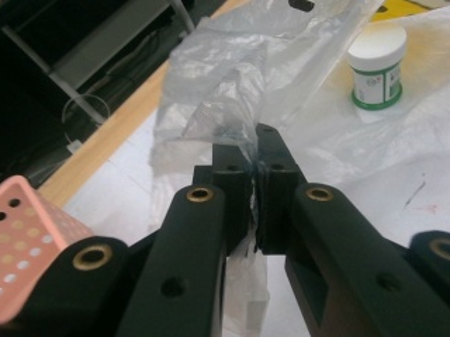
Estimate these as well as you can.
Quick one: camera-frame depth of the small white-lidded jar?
The small white-lidded jar lies at roughly 8.5 inches from the camera.
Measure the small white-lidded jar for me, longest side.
Taking its longest dimension, the small white-lidded jar measures about 2.5 inches.
